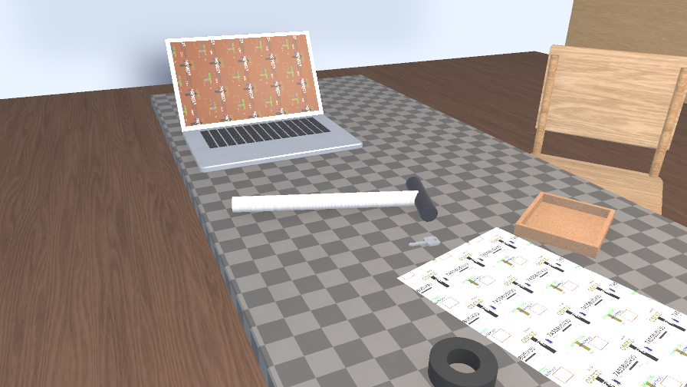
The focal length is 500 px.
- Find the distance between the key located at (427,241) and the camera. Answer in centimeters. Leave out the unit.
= 71.0
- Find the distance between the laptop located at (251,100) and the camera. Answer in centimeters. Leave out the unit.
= 115.7
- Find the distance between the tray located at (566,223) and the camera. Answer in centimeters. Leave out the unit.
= 76.0
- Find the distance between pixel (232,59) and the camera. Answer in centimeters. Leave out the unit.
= 114.6
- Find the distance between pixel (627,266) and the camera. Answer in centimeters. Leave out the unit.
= 66.5
